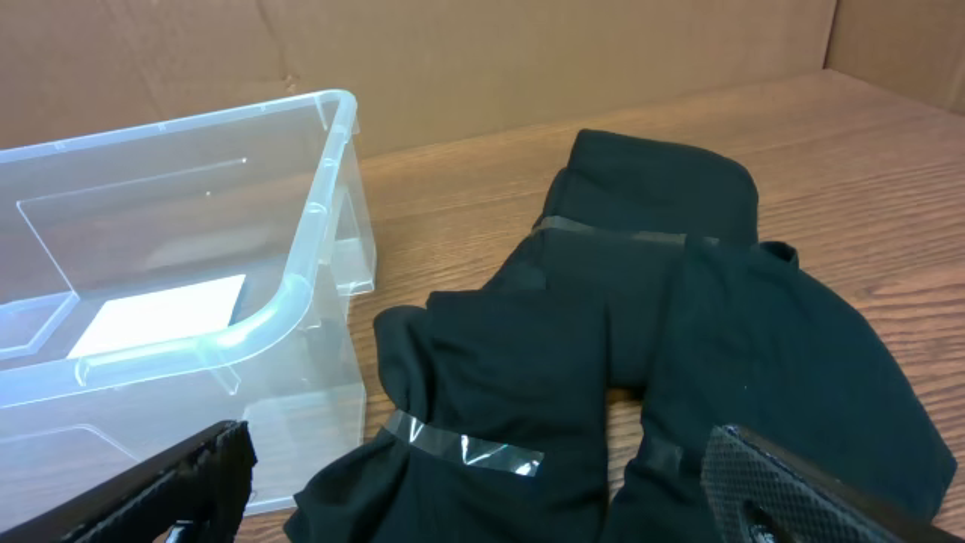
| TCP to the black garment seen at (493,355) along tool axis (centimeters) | 15 |
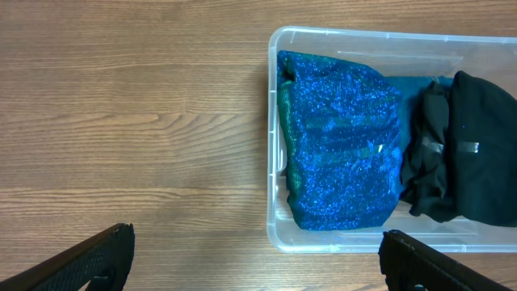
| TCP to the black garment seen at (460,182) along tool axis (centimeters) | 21 |
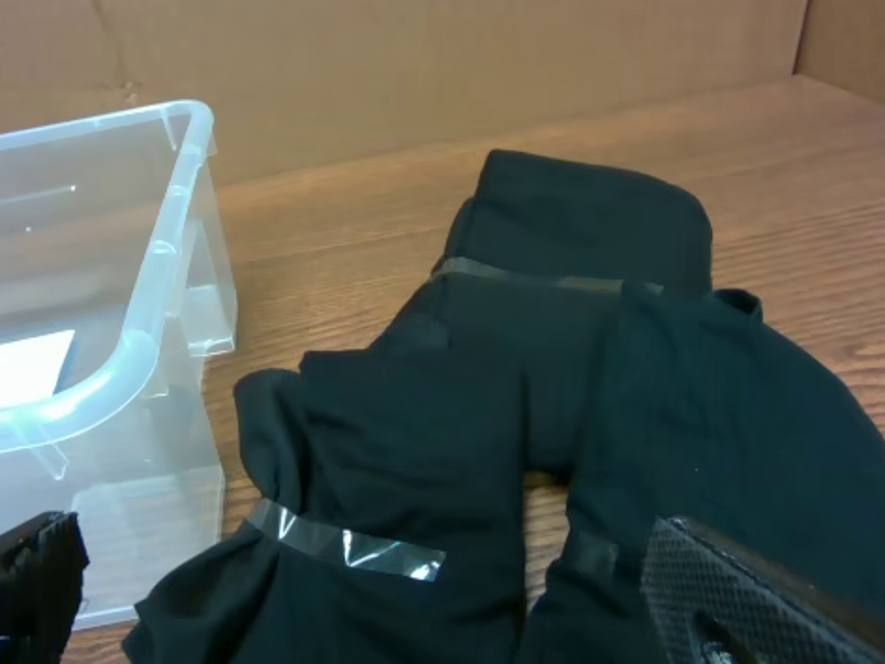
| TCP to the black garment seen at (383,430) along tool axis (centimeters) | 15 |
